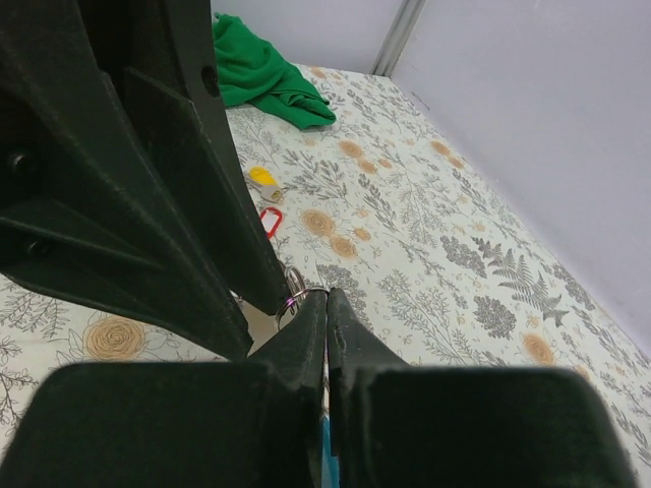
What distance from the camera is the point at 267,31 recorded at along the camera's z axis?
2.255ft

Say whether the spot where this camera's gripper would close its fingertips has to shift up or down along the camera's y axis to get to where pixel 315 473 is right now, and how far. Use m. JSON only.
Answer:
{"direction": "down", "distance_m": 0.025}

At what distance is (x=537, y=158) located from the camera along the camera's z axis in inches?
24.68

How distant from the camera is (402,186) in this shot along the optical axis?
0.569 metres

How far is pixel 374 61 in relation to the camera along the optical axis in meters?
0.847

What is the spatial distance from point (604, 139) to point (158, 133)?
2.026ft

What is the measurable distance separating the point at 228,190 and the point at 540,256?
1.888ft

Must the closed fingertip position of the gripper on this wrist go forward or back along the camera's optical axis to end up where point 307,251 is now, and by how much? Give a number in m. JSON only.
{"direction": "forward", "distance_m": 0.266}

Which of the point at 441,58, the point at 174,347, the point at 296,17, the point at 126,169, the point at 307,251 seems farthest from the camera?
the point at 441,58

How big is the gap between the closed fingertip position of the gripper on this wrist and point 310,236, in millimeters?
285

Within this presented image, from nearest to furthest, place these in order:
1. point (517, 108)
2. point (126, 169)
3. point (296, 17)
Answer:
point (126, 169) < point (517, 108) < point (296, 17)

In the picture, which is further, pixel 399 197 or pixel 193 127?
pixel 399 197

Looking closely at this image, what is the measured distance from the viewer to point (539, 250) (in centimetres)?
59.5

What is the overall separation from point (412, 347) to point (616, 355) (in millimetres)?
307

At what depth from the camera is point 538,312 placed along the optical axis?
0.492 m

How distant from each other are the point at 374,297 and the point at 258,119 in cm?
30.1

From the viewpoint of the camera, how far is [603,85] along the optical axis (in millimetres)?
538

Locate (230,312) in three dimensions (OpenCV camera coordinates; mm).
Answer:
(-28, 18, 114)

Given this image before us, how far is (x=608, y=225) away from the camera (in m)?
0.558

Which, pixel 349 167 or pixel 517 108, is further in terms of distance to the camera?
pixel 517 108

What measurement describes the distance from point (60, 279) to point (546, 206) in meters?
0.664

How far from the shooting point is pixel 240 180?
0.428ft

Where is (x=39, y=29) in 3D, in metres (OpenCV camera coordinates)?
(-0.059, -0.044, 0.080)

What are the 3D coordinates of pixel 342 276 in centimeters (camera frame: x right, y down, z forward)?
(1.4, 2.8, 41.0)

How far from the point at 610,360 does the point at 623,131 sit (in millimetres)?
301

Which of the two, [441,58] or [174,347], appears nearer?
[174,347]

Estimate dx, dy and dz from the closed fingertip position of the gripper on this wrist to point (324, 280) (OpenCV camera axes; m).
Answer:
(-0.003, 0.013, 0.249)
